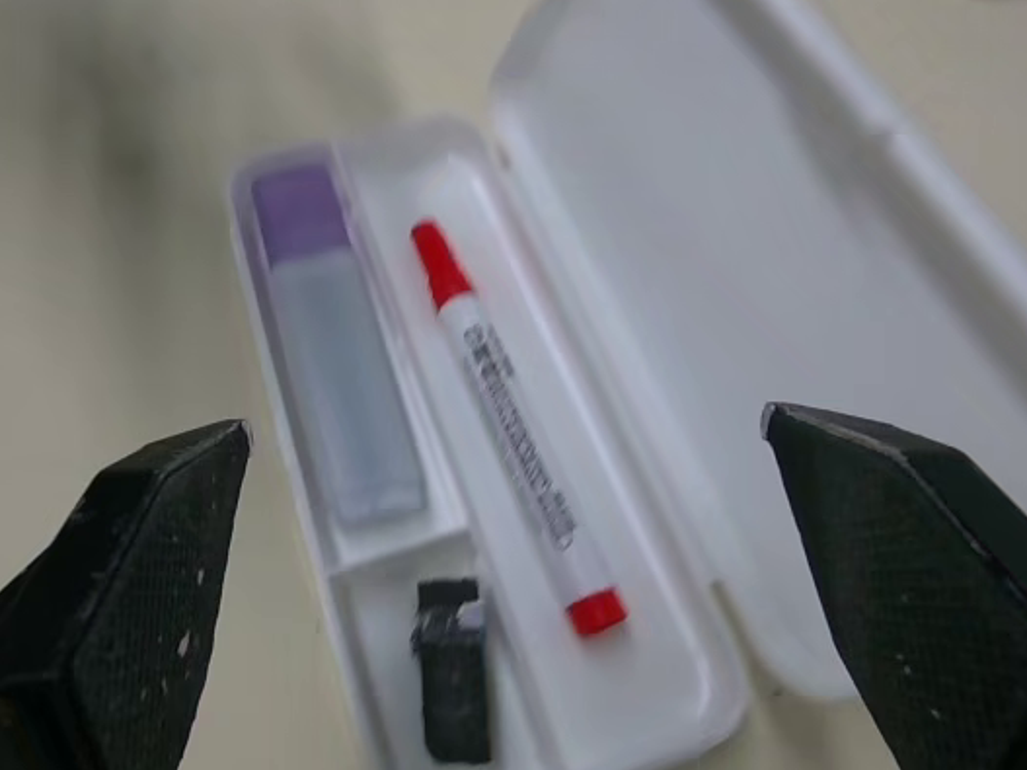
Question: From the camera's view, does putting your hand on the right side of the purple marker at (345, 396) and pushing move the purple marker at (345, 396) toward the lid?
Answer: No.

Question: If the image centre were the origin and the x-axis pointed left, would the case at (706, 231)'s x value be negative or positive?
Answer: Negative.

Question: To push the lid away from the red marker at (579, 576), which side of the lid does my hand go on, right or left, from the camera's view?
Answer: Left.

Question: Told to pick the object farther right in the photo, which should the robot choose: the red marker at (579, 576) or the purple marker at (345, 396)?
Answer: The red marker.

